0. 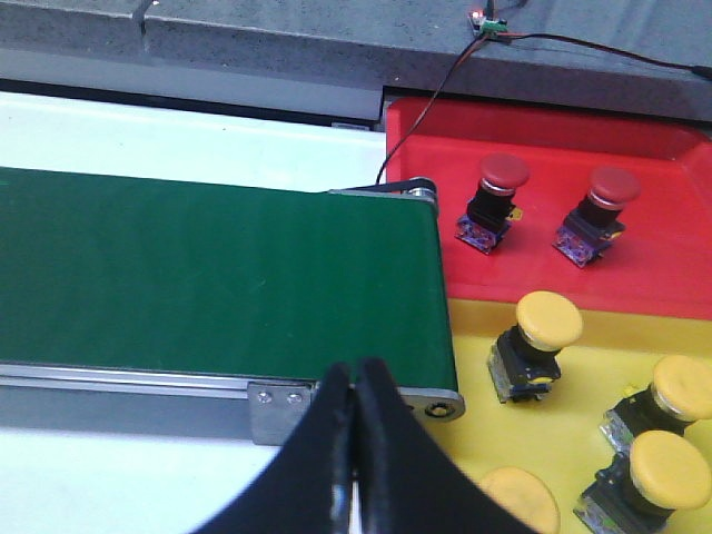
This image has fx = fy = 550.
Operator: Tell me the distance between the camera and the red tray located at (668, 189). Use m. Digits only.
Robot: 0.532
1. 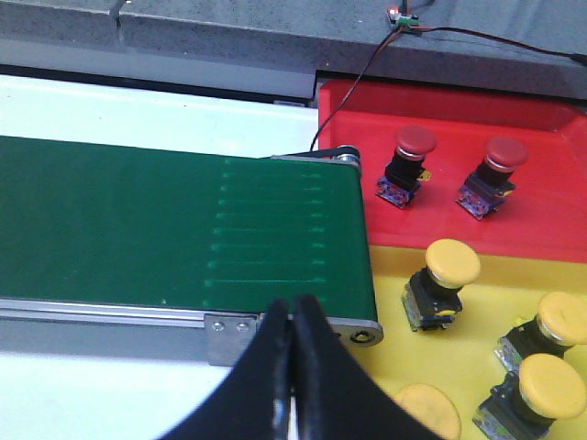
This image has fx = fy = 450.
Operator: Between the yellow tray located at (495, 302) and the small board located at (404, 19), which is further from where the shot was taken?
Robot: small board
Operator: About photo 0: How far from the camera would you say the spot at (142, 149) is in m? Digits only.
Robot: 0.511
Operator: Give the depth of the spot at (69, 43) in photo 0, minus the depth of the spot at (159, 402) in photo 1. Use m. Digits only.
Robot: 0.192
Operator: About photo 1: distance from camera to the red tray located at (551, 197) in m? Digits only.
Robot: 0.482
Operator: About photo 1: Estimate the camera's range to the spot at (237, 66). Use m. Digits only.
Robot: 0.530
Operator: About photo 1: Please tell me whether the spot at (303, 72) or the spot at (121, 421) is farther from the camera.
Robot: spot at (303, 72)
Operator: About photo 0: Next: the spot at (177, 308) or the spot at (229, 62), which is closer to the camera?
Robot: spot at (177, 308)
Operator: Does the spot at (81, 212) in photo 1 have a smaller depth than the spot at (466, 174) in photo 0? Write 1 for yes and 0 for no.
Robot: 1
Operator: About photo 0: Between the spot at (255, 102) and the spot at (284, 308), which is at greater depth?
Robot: spot at (255, 102)
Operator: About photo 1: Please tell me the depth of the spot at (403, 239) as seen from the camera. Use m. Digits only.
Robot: 0.385
